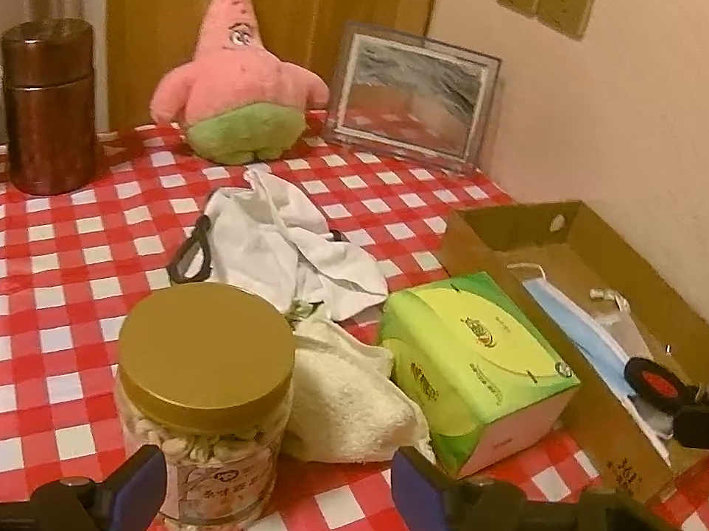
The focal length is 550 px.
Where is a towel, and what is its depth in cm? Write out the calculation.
Pixel: (272, 243)
Opposite edges: (213, 193), (345, 319)
Apparent size = sqrt((345 - 213)^2 + (319 - 193)^2) = 182 px
Actual size: about 15.9 cm
Distance = focal length * actual size / apparent size = 550 * 15.9 / 182 = 48.0 cm
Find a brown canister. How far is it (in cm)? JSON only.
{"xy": [47, 58], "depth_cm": 49.7}
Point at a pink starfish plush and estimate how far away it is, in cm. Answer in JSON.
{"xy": [240, 104], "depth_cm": 61.1}
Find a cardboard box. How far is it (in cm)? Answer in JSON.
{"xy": [571, 240], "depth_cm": 62.2}
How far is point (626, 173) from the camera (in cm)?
52.6
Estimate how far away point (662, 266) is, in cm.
50.5
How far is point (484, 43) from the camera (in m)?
0.686
